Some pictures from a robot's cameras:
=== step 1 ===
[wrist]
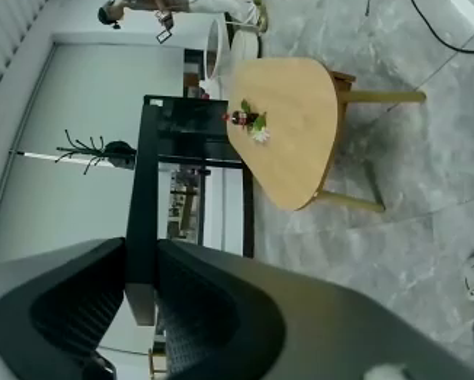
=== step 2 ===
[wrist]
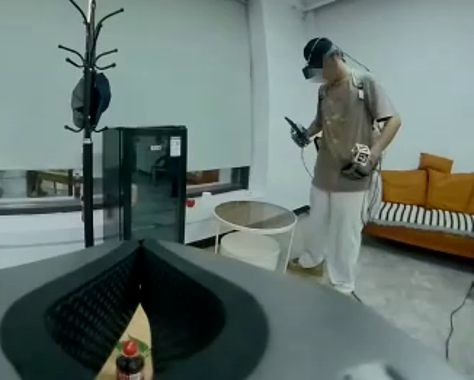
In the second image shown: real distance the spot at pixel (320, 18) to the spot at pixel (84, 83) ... 10.4 feet.
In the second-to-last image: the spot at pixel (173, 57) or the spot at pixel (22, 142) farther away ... The spot at pixel (173, 57).
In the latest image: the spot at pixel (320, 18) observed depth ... 8.4 feet.
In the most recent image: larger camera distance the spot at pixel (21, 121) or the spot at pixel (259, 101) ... The spot at pixel (259, 101).
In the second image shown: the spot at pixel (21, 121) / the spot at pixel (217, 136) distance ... 5.6 feet.
